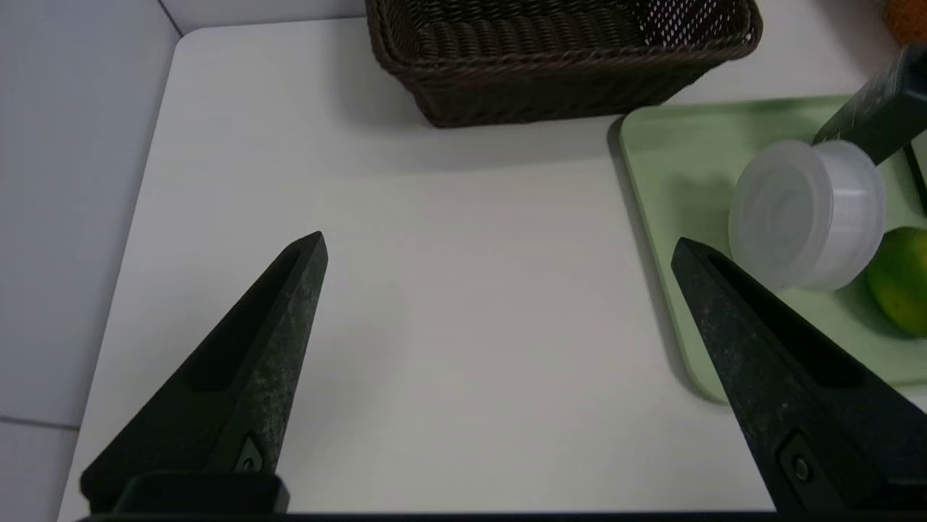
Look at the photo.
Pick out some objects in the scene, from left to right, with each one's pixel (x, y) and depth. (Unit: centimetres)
- brown wicker basket: [462, 62]; 32.7 cm
- green tray: [684, 164]; 40.9 cm
- clear plastic container: [805, 216]; 29.4 cm
- green fruit: [896, 275]; 32.0 cm

